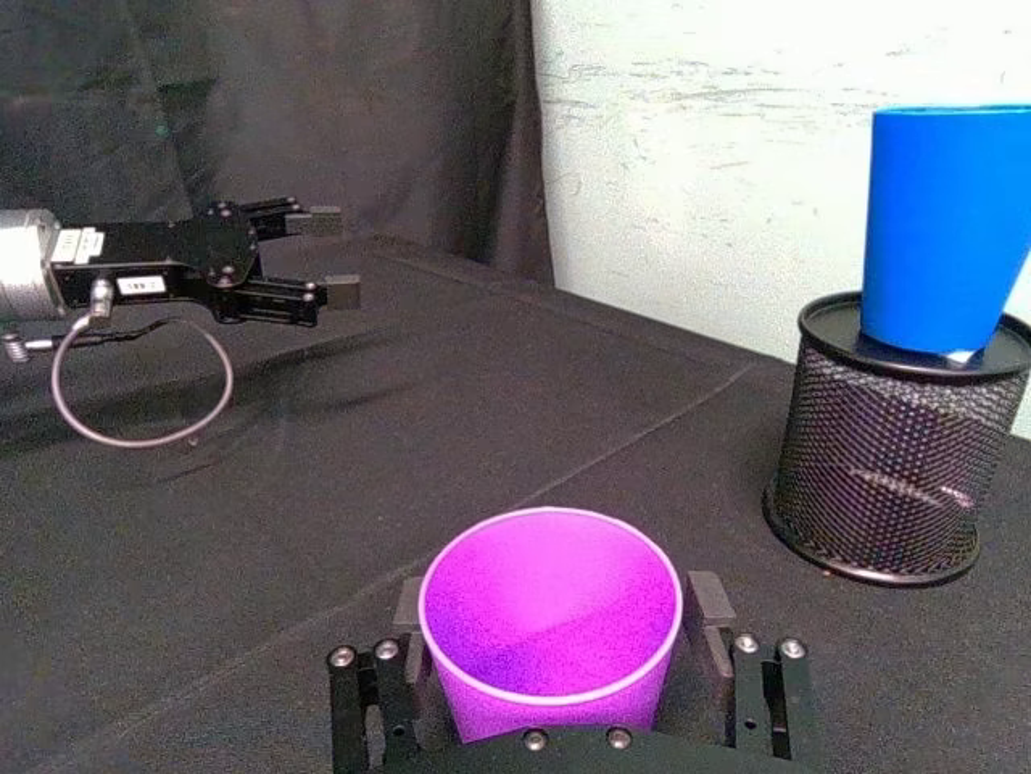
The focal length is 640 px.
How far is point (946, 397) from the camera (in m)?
0.218
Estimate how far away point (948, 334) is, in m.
0.227
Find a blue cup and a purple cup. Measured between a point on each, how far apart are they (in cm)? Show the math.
Blue cup: at (951, 168), depth ≈ 20.1 cm
Purple cup: at (553, 605), depth ≈ 17.1 cm
Gap in the image plane ≈ 18.3 cm
Depth gap = 20.1 − 17.1 = 3.0 cm
Straight-line distance = √(gap in the image plane² + depth gap²) = √(18.3² + 3.0²) = 18.5 cm
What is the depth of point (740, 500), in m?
0.314
